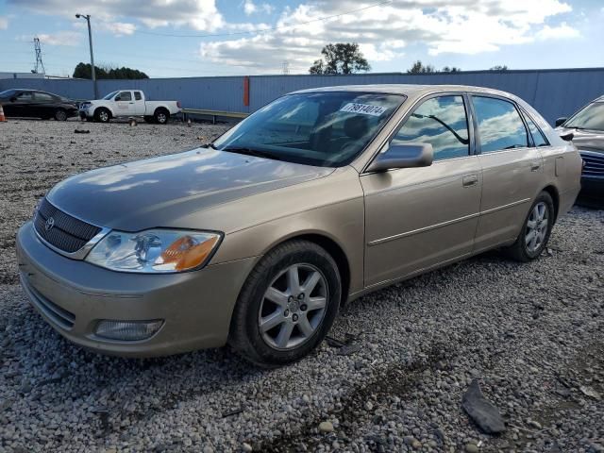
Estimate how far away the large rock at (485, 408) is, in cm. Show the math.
Edge pixels: (468, 386), (502, 432)
True span ≈ 30.0 cm
Span in pixels = √((502 − 468)² + (432 − 386)²) = 57 px
Focal length ≈ 480 px
Distance from the camera = focal length × true span / span in pixels = 480 × 30.0 / 57 = 252.6 cm
